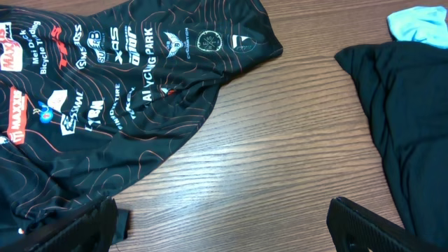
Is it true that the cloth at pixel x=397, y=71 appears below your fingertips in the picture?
No.
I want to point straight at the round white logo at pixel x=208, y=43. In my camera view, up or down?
Up.
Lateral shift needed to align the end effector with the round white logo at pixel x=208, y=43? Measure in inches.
Left 0.9 in.
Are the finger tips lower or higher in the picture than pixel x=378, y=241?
Higher.
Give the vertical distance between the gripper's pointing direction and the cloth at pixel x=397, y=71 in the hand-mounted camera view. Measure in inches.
Up 0.3 in.
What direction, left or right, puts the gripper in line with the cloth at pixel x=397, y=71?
Right.
